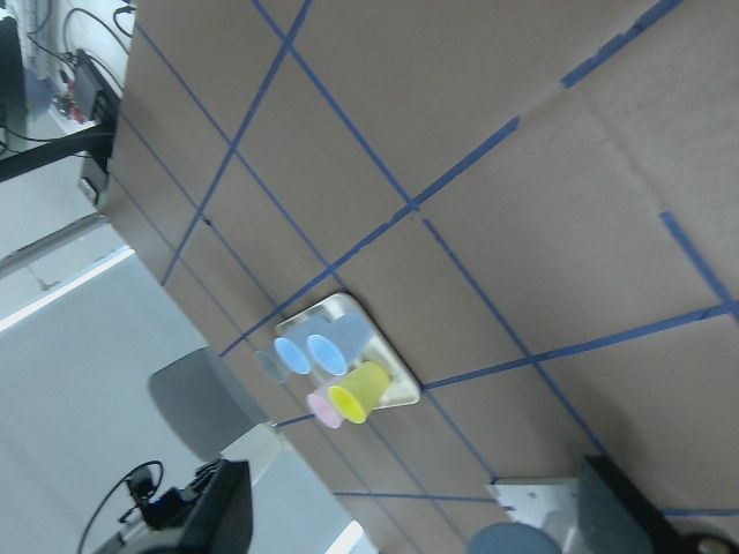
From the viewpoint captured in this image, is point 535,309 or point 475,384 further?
point 475,384

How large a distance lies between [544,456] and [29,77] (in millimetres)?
1390

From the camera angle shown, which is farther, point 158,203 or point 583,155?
point 158,203

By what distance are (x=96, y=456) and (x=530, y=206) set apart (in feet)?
7.319

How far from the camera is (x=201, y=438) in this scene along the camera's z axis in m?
2.026

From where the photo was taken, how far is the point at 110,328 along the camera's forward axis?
235.8 cm

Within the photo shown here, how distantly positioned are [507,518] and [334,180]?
624 mm

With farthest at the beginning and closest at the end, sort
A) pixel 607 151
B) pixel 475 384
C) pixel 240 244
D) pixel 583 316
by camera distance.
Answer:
pixel 240 244 > pixel 475 384 > pixel 583 316 > pixel 607 151

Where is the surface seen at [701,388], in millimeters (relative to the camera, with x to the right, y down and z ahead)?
(321, 109, 521)

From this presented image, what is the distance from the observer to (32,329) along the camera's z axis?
7.278 feet

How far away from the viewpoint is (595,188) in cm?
48.0

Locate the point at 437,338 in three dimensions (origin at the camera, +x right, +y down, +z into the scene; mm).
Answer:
(91, 87, 755)

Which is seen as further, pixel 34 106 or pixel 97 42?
pixel 34 106

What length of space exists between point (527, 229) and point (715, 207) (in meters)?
0.170

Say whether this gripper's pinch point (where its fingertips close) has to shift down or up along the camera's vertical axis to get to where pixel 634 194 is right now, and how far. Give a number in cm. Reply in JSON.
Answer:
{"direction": "up", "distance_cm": 12.8}

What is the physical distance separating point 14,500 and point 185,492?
5.278 ft

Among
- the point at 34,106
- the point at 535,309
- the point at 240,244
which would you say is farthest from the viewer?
the point at 34,106

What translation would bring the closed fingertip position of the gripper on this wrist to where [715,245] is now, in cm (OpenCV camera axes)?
(27.0, -8.4, 27.9)

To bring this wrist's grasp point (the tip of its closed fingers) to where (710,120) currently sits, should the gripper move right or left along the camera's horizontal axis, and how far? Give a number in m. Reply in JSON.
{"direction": "right", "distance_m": 0.237}

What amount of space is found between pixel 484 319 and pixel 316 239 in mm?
287

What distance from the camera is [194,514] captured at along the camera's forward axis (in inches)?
4.68

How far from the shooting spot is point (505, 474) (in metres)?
0.834

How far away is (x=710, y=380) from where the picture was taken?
510mm

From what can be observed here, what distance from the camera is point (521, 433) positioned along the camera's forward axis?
747 mm

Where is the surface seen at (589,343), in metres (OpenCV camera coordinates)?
(0.235, 0.072, 0.580)

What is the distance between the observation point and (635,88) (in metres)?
0.413

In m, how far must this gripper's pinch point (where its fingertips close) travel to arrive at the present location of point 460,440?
0.739
